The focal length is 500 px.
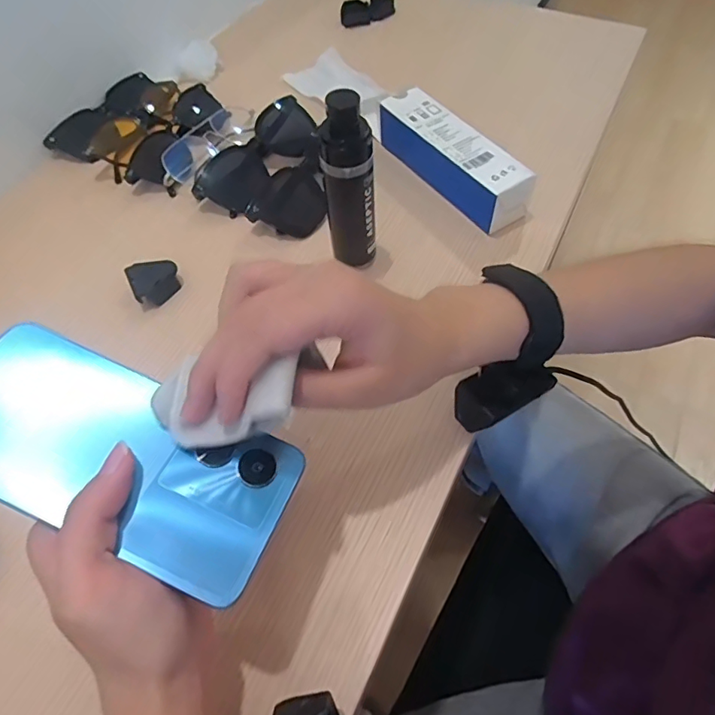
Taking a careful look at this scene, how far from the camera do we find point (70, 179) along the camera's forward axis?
0.483m

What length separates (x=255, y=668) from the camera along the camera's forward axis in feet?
0.902

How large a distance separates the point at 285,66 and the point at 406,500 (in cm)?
57.0

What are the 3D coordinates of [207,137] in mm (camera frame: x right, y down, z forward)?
(-146, -218, 482)

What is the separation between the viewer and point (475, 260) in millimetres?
414

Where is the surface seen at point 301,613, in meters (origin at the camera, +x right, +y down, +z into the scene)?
(-0.030, 0.141, 0.284)

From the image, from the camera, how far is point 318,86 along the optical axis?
557mm

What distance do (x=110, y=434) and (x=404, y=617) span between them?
86.3 cm

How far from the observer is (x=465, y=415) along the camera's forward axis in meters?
0.325

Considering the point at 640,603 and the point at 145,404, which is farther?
the point at 640,603

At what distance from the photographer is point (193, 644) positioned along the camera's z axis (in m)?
0.217

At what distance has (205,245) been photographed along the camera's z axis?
1.460 feet

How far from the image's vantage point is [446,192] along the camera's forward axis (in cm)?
44.1

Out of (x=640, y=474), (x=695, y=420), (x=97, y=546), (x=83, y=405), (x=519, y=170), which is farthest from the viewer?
(x=695, y=420)

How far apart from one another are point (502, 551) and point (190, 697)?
48.9cm

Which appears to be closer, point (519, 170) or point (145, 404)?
point (145, 404)

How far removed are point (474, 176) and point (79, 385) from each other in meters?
0.320

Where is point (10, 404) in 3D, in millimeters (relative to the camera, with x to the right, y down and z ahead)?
(-160, 21, 236)

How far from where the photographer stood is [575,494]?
1.869 ft

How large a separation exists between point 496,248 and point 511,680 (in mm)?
468

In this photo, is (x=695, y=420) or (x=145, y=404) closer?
(x=145, y=404)

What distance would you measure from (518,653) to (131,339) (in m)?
0.526

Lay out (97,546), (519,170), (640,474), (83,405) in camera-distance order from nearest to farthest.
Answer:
(97,546) < (83,405) < (519,170) < (640,474)
